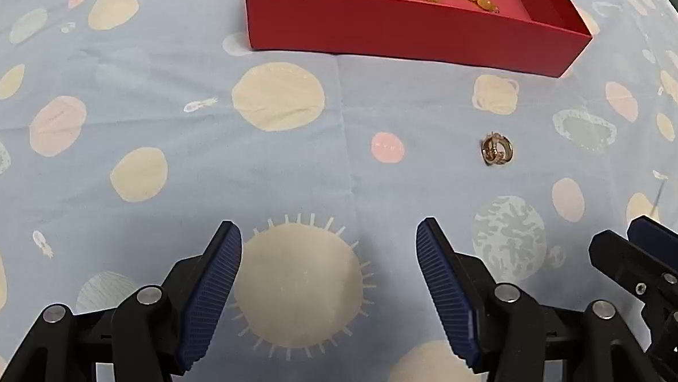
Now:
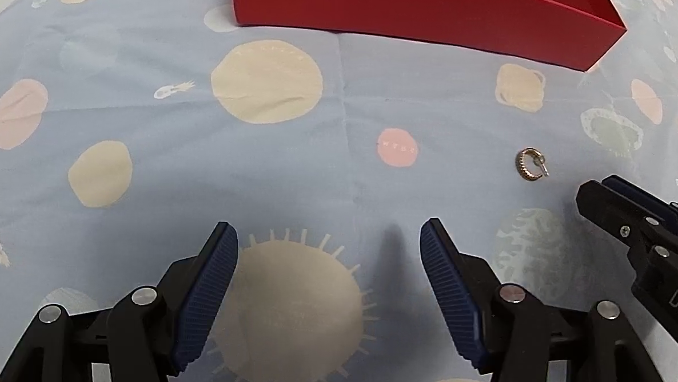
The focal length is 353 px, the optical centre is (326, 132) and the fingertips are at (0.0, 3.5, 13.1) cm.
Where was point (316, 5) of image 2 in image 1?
[317, 32]
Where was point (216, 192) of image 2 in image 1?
[238, 185]
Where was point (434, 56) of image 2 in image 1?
[420, 71]
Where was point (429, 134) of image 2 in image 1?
[415, 136]
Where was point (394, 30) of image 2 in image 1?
[385, 51]
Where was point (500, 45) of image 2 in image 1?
[478, 59]
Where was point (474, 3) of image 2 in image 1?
[454, 26]
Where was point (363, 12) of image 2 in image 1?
[358, 38]
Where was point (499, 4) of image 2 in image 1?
[477, 25]
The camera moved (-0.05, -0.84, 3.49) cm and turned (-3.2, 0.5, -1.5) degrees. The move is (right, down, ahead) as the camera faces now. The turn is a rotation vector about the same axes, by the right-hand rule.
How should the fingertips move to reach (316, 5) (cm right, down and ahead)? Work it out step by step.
In image 1: (317, 32)
Lens distortion: small
Without the rotation = (317, 32) rotated by (3.2, -0.5, 1.5) degrees = (317, 10)
Shift in y = 10 - 5 = 5 px, too small to triangulate
Depth by eye ≈ 16.8 cm
Right of the camera ≈ -0.5 cm
Down from the camera ≈ -6.3 cm
Offset = (right, down, depth) - fingertips = (-0.5, -6.3, 16.8) - (0.0, 3.5, 13.1) = (-0.5, -9.8, 3.7) cm
If I closed now, would that point be between the fingertips? no
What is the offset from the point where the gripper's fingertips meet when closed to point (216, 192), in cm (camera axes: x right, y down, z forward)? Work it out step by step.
In image 1: (238, 185)
Lens distortion: small
Without the rotation = (238, 185) rotated by (3.2, -0.5, 1.5) degrees = (234, 163)
Shift in y = 163 - 192 = -29 px
Pixels from centre = 163 - 132 = 31 px
Depth = (focal length * move down - pixels from centre * move ahead) / shift = (353 * (-0.84) - 31 * 3.49) / (-29) = (-296.52 - 108.19) / (-29) = -404.71 / (-29) = 14.0 cm
Right of the camera ≈ -4.6 cm
Down from the camera ≈ 2.5 cm
Offset = (right, down, depth) - fingertips = (-4.6, 2.5, 14.0) - (0.0, 3.5, 13.1) = (-4.6, -1.0, 0.9) cm
If I closed now, would that point be between the fingertips? maybe
